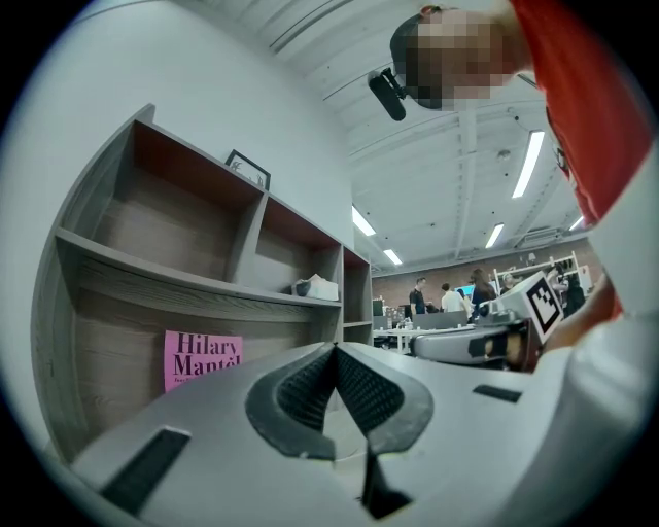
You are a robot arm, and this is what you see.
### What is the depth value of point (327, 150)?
Roughly 90.7 centimetres from the viewpoint.

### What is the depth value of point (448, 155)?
Roughly 149.6 centimetres from the viewpoint.

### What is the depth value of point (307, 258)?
Roughly 57.6 centimetres from the viewpoint.

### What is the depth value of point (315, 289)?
Roughly 40.9 centimetres from the viewpoint.

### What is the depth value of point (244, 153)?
Roughly 40.5 centimetres from the viewpoint.

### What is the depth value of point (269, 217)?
Roughly 38.5 centimetres from the viewpoint.

